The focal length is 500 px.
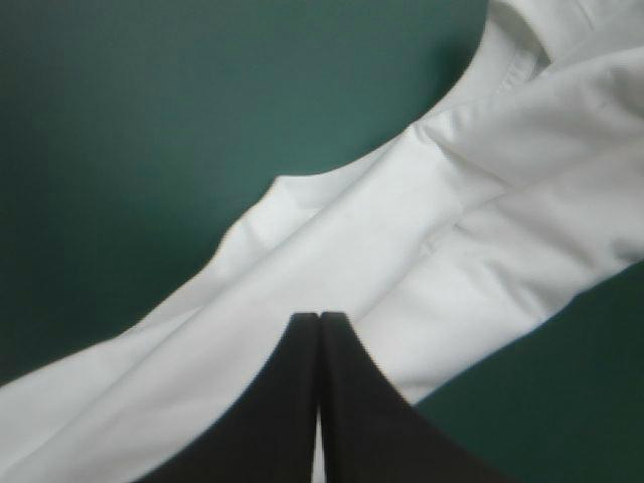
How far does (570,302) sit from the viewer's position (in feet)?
0.849

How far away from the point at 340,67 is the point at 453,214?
9.1 centimetres

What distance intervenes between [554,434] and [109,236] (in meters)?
0.236

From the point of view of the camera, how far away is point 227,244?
214 millimetres

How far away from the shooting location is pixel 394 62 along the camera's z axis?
0.234m

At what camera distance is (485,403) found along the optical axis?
24.7 centimetres

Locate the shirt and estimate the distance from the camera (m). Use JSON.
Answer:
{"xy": [403, 231], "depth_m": 0.238}

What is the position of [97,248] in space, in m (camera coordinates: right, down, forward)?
(-0.090, 0.013, 0.205)

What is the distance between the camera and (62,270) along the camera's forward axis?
0.203 m

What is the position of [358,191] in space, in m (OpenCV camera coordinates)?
(0.019, -0.012, 0.233)

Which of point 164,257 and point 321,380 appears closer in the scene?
point 321,380

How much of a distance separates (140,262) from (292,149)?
0.081 metres

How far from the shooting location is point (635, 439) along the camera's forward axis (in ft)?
0.874

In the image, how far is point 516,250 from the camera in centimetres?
24.8

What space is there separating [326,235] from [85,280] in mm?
103

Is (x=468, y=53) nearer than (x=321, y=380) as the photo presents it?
No

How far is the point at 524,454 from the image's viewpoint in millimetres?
251

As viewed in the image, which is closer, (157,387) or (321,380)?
(321,380)
